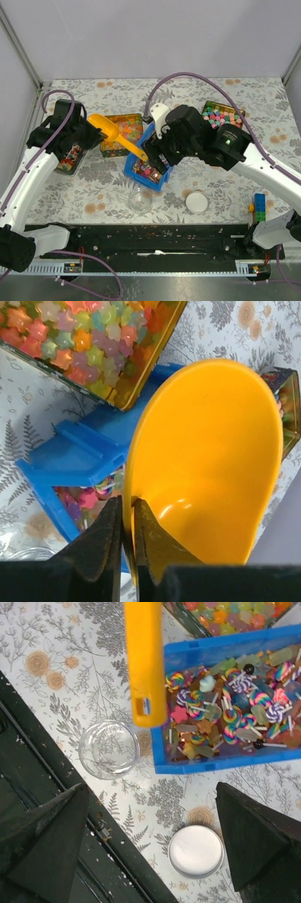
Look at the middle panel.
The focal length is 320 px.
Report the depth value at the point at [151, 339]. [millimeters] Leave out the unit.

362

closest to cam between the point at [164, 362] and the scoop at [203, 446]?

scoop at [203, 446]

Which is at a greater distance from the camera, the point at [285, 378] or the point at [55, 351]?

point at [285, 378]

